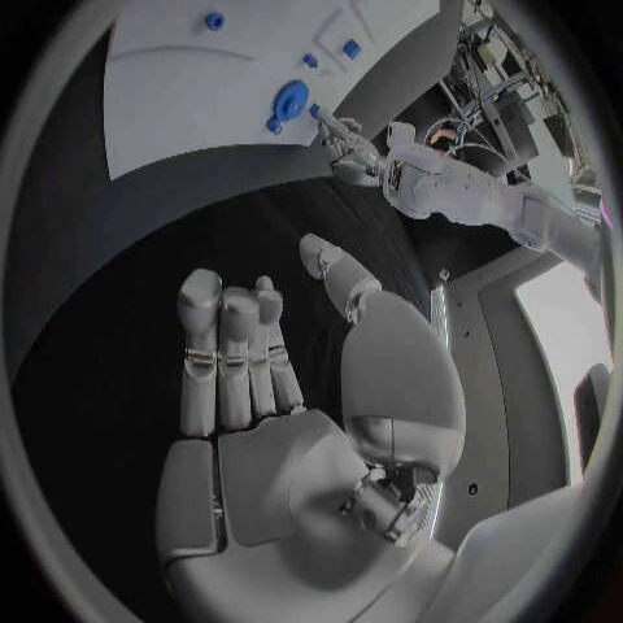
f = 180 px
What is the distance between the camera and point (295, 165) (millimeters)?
approx. 410 millimeters
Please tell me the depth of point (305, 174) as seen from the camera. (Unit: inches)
approx. 19.9 inches
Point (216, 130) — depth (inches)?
approx. 6.3 inches
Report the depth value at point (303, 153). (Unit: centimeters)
approx. 37.9 centimeters
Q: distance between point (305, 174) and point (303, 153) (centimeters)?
approx. 13.2 centimeters
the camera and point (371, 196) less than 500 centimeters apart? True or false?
true
